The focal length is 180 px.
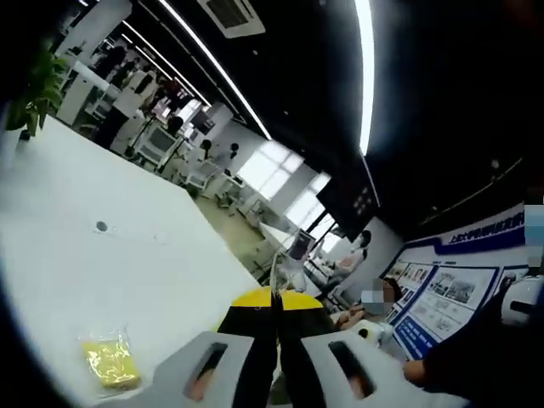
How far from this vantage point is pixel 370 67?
108.3cm

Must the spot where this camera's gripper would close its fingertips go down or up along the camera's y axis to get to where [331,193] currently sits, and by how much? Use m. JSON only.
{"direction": "up", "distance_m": 0.103}

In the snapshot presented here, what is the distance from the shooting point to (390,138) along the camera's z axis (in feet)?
7.029

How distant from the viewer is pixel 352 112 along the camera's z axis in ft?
7.885

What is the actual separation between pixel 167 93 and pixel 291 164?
4037 millimetres

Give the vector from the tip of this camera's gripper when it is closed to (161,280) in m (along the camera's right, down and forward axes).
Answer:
(-0.312, 0.163, 0.269)

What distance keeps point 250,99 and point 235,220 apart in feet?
10.736

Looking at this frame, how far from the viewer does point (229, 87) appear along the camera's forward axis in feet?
15.267

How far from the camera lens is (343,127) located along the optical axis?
2883 millimetres

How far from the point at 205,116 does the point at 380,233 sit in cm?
492.6

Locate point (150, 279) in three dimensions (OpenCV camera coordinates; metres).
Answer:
(-0.332, 0.199, 0.361)

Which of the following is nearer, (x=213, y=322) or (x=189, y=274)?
(x=213, y=322)

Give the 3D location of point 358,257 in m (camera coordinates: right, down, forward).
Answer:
(1.176, 0.763, 2.276)

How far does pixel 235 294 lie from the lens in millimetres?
613

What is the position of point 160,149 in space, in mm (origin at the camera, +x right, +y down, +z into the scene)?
(-1597, -762, 2044)

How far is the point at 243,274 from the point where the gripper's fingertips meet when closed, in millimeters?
756

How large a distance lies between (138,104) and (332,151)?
3.930 metres

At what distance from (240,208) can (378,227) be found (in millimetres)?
3856

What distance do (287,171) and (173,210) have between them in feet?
15.750

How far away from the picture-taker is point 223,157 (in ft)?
11.302

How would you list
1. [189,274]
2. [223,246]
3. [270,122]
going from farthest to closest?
[270,122] > [223,246] > [189,274]

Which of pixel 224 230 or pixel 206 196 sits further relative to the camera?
pixel 206 196

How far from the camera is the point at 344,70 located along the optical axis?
172.7cm

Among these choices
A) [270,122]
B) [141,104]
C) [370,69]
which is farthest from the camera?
[270,122]

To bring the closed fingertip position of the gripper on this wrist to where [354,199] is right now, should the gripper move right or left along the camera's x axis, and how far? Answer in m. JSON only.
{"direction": "right", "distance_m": 0.456}

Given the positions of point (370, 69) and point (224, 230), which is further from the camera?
point (224, 230)

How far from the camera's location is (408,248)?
126.52 inches
